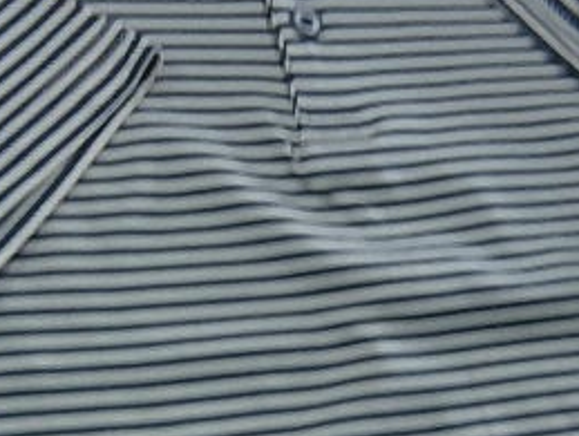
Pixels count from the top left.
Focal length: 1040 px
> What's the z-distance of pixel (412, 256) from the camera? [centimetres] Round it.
33 cm
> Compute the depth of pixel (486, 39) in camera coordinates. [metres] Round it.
0.39 m
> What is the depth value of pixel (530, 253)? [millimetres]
346 mm
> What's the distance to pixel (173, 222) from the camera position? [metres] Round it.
0.32 m
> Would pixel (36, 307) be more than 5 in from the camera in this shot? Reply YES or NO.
YES
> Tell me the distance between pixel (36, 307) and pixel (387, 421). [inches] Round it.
4 in
